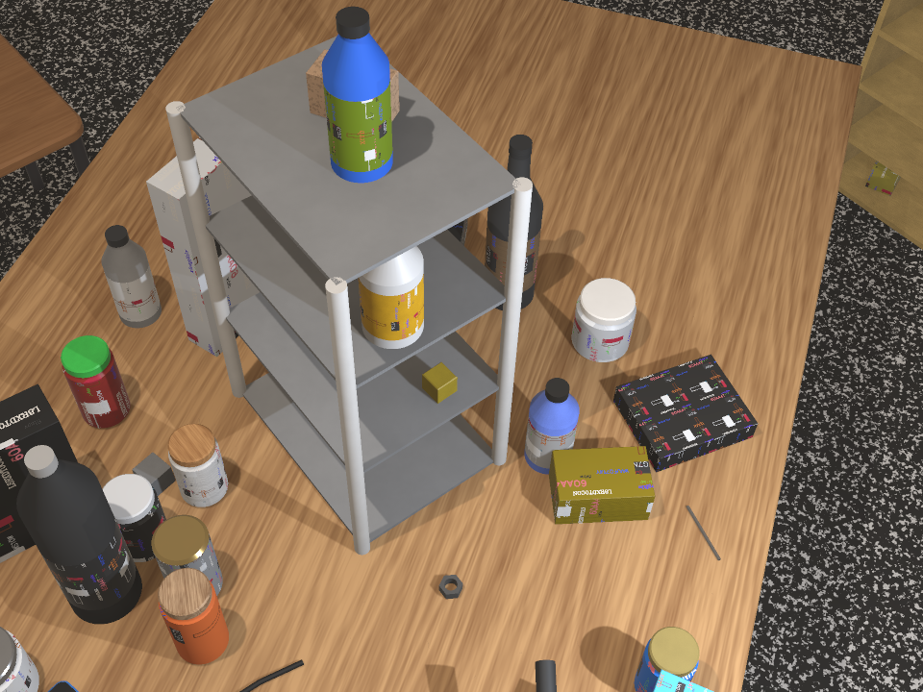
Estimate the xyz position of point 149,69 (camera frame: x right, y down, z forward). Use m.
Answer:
(-0.829, -0.734, 3.110)

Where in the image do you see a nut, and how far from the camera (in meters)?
(447, 592), 1.442 meters

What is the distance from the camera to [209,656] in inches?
54.23

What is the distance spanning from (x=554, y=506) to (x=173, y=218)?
606 millimetres

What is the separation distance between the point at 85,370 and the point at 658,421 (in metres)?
0.752

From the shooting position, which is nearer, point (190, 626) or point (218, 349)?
point (190, 626)

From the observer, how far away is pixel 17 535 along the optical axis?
145.0 cm

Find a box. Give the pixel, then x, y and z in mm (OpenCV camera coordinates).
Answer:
(601, 484), at (177, 176, 1483)

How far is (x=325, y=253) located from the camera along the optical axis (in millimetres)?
1105

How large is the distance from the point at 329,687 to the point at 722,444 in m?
0.611

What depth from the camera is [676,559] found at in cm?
149.0

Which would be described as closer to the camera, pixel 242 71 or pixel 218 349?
pixel 218 349

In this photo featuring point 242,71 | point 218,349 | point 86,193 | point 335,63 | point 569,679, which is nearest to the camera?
point 335,63

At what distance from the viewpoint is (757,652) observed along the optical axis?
7.067ft

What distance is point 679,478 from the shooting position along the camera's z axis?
61.57 inches

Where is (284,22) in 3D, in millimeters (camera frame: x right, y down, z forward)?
(-323, -589, 2133)

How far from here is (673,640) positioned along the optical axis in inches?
51.41

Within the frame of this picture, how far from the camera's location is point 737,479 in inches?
61.61

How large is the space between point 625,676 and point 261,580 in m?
0.462
